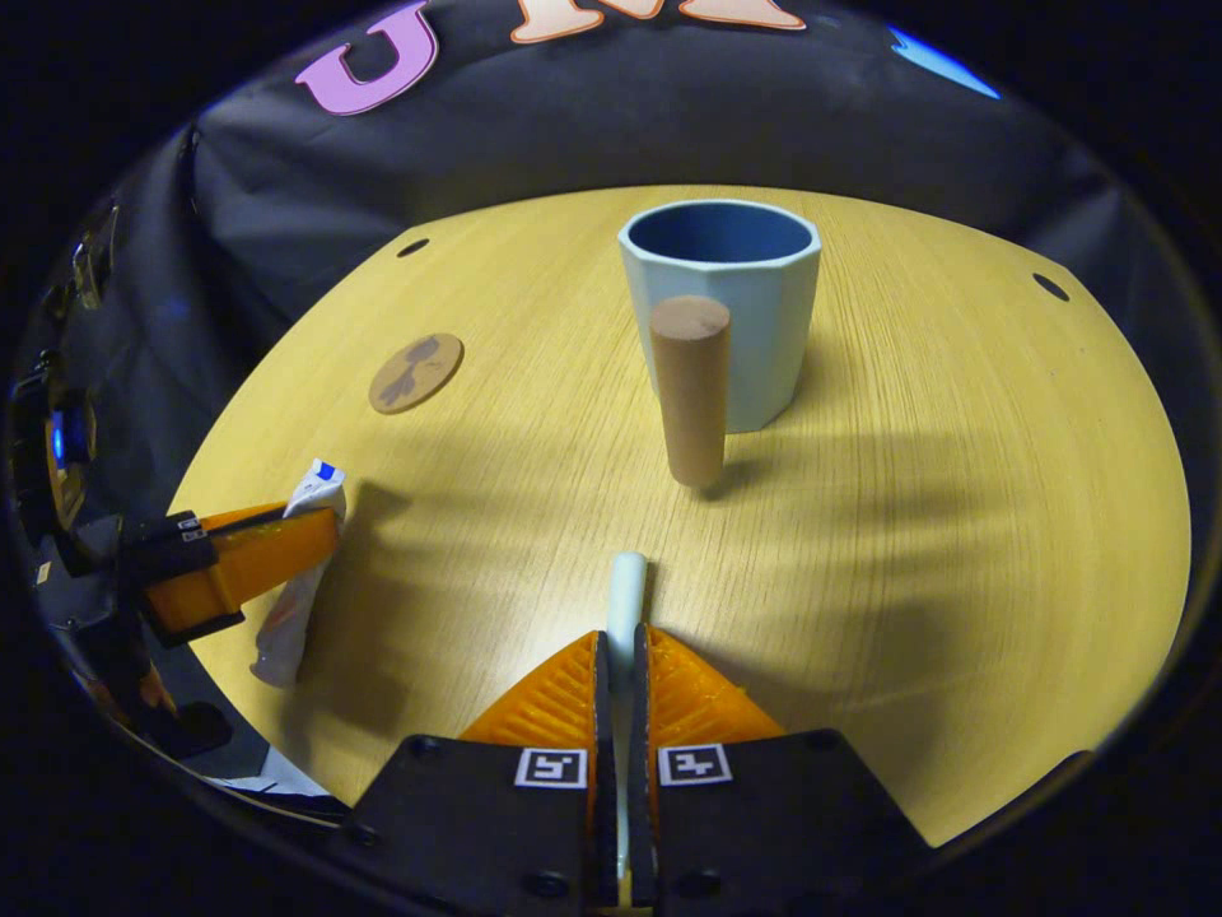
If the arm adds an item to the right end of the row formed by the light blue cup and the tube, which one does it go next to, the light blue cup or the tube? the light blue cup
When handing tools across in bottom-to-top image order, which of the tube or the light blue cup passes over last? the light blue cup
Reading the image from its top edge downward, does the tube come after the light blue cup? yes
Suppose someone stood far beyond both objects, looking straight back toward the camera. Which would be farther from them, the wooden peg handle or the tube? the wooden peg handle
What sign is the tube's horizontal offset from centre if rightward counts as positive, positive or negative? negative
